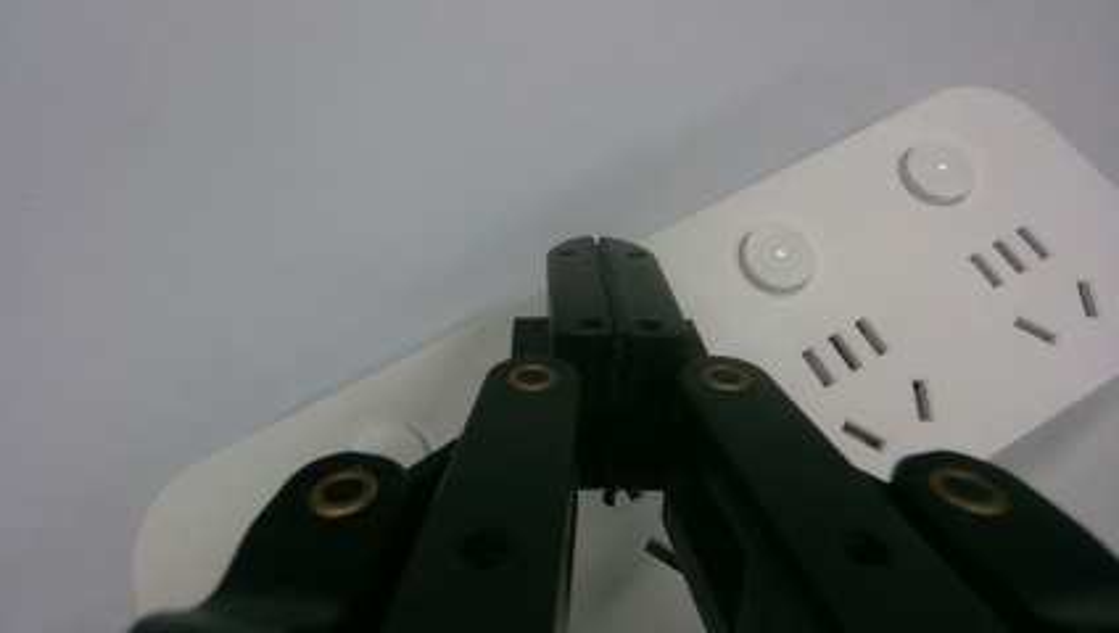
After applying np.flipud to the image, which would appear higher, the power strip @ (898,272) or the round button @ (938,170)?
the power strip
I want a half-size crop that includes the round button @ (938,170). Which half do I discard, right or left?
left
